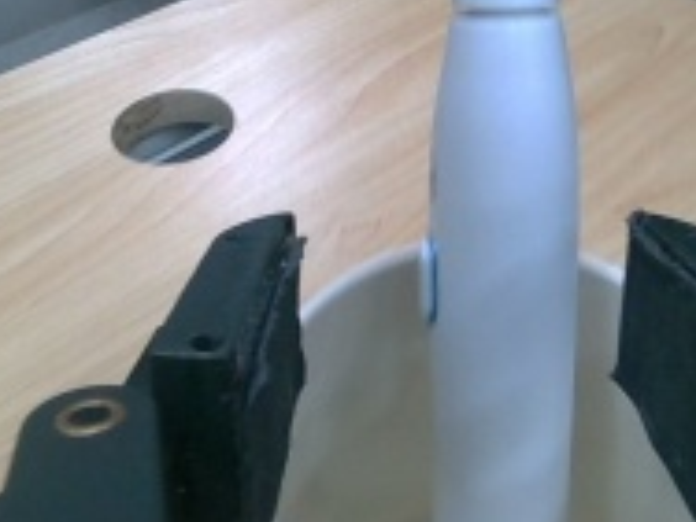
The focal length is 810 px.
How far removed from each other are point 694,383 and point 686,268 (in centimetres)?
1.2

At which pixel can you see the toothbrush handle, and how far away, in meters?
(501, 346), 0.103 meters

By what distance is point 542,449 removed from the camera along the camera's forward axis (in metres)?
0.108

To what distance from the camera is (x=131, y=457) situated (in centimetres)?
6.4

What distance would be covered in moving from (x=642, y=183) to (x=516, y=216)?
0.218 meters

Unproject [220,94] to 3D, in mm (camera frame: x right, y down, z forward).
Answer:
(-53, -70, 338)

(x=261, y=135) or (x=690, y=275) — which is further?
(x=261, y=135)

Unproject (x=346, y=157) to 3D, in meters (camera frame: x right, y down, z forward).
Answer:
(0.000, -0.040, 0.309)

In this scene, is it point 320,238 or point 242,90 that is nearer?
point 320,238

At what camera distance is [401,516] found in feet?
0.646

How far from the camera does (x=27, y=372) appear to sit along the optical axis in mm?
244

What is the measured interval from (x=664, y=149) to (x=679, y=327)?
24.3cm

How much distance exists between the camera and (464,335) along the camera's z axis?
0.344 feet

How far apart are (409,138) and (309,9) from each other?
109 millimetres

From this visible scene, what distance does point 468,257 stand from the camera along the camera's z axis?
10.1cm

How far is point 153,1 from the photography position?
1.559 m

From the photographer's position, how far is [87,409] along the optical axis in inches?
2.76

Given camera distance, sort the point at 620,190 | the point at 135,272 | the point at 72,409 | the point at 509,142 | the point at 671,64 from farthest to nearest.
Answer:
1. the point at 671,64
2. the point at 620,190
3. the point at 135,272
4. the point at 509,142
5. the point at 72,409
